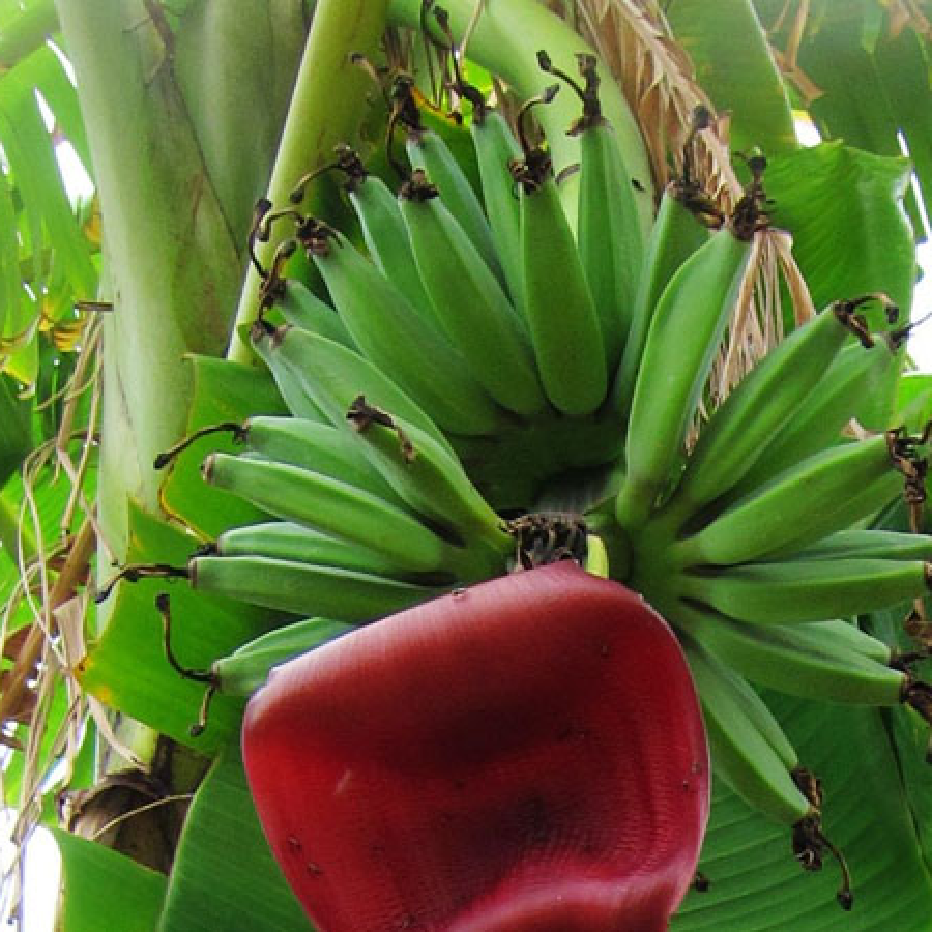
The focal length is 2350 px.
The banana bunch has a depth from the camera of 1.054m.
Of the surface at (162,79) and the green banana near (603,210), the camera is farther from the surface at (162,79).
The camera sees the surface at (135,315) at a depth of 1.203m.
